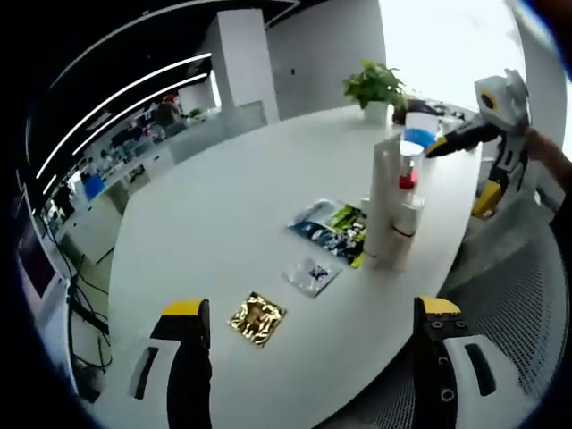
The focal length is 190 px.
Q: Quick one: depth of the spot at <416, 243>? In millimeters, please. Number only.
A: 282
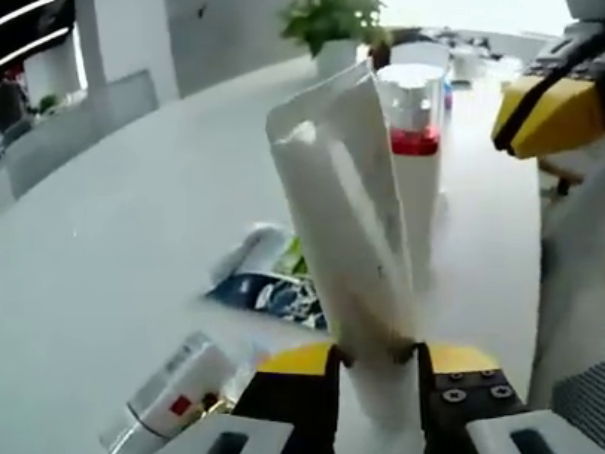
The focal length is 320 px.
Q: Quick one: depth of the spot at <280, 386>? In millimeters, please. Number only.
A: 86
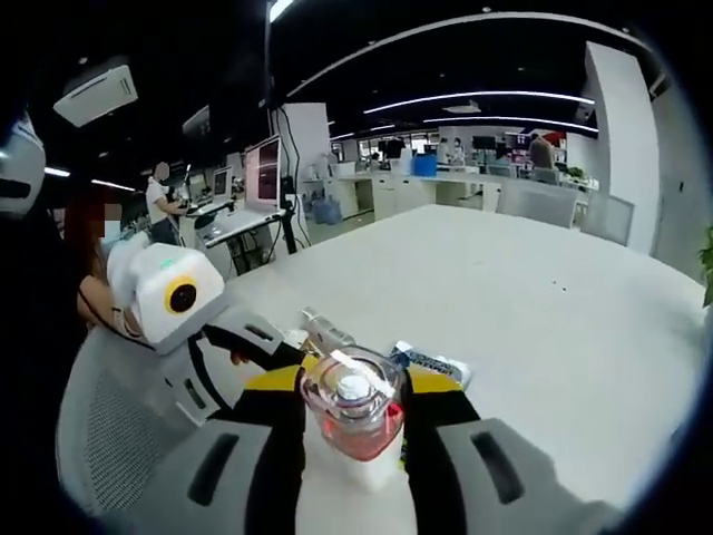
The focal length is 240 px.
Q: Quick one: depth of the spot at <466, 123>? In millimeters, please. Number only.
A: 4498
